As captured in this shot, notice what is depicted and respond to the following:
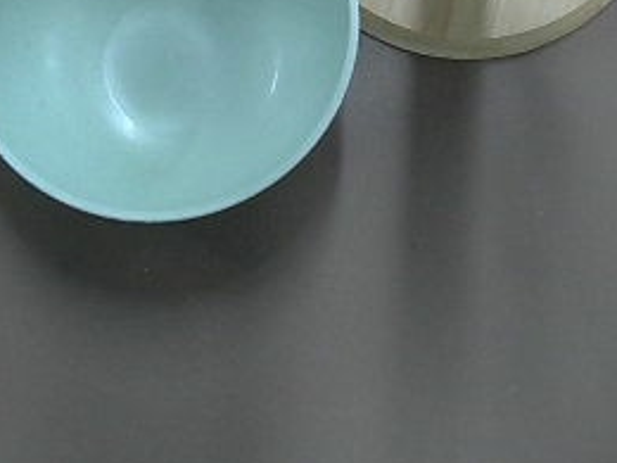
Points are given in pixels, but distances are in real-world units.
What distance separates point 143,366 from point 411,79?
0.482ft

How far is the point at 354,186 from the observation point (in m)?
0.412

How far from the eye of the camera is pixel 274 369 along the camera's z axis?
1.327ft

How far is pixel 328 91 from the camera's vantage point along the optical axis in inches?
14.28

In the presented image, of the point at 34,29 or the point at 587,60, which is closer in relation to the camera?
the point at 34,29

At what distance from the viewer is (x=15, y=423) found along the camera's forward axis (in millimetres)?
402

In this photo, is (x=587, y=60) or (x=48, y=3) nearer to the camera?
(x=48, y=3)

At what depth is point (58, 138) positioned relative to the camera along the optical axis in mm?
384

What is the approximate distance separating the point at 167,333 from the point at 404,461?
9.7 cm

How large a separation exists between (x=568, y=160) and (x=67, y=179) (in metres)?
0.184

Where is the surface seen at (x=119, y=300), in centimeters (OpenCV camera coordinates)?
(-7.0, 2.5, 40.7)

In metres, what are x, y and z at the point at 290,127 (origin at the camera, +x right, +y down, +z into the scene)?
(-0.006, -0.036, 0.378)

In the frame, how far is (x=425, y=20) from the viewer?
40.8 centimetres

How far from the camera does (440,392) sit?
403 millimetres

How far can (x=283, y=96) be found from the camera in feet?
1.282

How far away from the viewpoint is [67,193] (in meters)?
0.355

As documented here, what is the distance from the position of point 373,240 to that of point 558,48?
0.337 feet

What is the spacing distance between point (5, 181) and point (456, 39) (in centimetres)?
17.8

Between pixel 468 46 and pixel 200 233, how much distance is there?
4.83 inches

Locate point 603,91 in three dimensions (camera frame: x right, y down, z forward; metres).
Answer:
(0.112, -0.053, 0.416)
